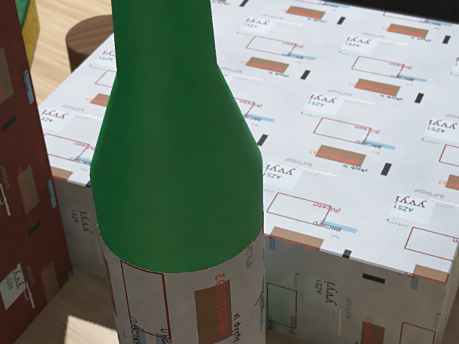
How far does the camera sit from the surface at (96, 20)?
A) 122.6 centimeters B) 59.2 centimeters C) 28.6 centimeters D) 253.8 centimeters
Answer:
B
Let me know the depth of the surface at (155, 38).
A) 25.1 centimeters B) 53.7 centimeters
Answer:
A
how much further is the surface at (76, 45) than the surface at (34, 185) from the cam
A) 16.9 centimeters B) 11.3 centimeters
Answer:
A
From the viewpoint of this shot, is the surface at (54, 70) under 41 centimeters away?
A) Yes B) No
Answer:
B
